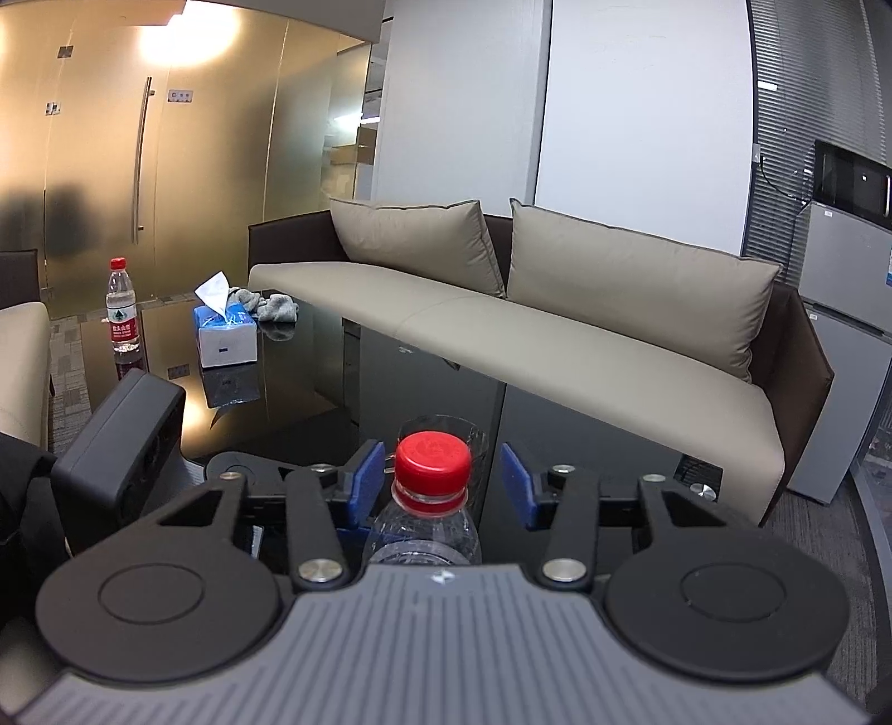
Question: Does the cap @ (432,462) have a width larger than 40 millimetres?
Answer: no

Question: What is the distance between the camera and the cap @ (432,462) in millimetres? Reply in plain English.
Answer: I'd estimate 138 millimetres.

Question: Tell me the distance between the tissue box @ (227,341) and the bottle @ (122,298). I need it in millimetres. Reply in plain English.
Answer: My estimate is 266 millimetres.

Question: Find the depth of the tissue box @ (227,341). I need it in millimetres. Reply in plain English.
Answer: The depth is 641 millimetres.

